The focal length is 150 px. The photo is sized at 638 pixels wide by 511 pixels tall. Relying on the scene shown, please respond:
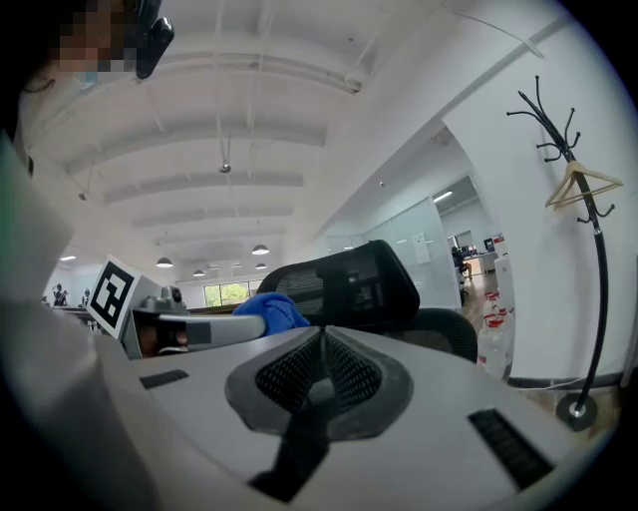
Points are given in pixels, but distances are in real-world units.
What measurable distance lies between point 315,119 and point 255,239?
4.554 meters

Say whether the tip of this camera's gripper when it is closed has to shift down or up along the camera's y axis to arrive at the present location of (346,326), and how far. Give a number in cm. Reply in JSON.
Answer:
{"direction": "down", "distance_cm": 8.7}

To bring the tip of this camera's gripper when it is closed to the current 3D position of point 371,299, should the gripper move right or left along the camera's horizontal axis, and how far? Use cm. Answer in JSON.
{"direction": "right", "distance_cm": 9.2}

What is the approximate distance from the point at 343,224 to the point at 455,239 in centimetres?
434.1

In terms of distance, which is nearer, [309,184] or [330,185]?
[330,185]

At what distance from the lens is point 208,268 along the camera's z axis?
5.626 metres

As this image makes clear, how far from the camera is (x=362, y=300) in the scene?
0.267 metres

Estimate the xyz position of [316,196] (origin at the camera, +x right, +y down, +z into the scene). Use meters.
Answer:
(-0.143, -1.235, 3.091)

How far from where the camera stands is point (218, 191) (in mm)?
3193

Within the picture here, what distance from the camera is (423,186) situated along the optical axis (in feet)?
8.814

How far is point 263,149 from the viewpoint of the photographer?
8.190 feet

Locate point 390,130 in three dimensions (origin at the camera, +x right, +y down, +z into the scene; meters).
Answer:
(0.689, -1.275, 1.222)

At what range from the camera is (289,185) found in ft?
11.742

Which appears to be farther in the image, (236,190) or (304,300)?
(236,190)

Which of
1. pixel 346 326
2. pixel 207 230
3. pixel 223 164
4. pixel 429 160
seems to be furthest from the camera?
pixel 207 230

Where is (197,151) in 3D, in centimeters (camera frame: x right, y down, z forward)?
(-243.1, -199.8, 208.6)

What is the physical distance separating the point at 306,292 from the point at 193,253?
6945 millimetres

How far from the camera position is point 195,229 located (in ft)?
13.425

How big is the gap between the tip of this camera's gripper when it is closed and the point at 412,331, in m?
0.218

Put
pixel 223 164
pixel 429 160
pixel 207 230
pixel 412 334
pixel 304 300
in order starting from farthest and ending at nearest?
1. pixel 207 230
2. pixel 429 160
3. pixel 223 164
4. pixel 304 300
5. pixel 412 334

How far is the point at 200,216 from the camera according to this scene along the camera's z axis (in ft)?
12.218

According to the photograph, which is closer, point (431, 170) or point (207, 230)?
point (431, 170)

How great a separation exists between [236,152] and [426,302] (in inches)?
201.01

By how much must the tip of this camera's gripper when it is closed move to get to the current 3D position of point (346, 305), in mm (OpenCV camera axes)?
(53, 49, 180)

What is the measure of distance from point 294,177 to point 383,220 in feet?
8.530

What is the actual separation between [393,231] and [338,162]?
2.340 meters

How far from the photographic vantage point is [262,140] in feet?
6.922
